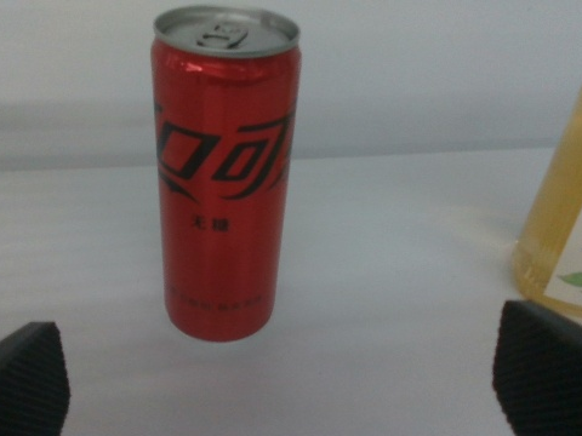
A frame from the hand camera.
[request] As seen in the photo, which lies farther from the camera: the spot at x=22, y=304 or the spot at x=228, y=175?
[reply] the spot at x=22, y=304
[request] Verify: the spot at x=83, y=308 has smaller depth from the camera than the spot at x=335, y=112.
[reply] yes
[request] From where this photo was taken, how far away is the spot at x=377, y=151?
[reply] 50.8 centimeters
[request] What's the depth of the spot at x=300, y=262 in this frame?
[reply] 32.6 centimeters
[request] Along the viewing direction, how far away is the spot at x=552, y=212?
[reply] 29.0 centimeters
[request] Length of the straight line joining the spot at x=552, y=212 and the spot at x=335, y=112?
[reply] 22.5 centimeters
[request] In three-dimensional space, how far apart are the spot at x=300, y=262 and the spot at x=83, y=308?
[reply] 12.4 centimeters
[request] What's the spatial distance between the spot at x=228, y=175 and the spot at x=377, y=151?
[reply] 32.1 centimeters
